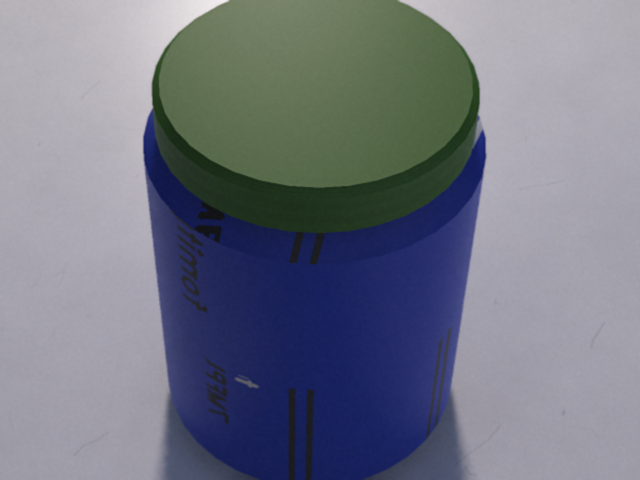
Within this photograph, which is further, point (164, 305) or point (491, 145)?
point (491, 145)

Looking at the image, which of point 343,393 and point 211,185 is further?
point 343,393

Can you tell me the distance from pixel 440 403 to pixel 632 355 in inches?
2.95

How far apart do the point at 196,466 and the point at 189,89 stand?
126 mm

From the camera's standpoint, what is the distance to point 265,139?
1.002 ft

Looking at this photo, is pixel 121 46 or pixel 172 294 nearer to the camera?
pixel 172 294

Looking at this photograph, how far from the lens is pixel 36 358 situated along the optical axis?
16.29 inches

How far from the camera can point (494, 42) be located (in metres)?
0.529

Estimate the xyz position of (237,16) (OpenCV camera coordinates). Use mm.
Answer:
(-22, -58, 338)

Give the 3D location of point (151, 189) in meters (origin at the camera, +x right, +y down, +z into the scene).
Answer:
(-0.042, -0.013, 0.326)

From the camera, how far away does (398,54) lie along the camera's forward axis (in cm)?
32.8

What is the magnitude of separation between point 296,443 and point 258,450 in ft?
0.042

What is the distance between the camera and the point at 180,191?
0.316 meters

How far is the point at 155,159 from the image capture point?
1.068 feet

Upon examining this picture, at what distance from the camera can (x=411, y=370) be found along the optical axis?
13.81 inches

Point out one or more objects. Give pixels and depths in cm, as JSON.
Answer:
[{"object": "jar", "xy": [312, 229], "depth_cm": 30.2}]

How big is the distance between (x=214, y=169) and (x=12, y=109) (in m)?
0.219

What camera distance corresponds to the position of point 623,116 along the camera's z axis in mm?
499
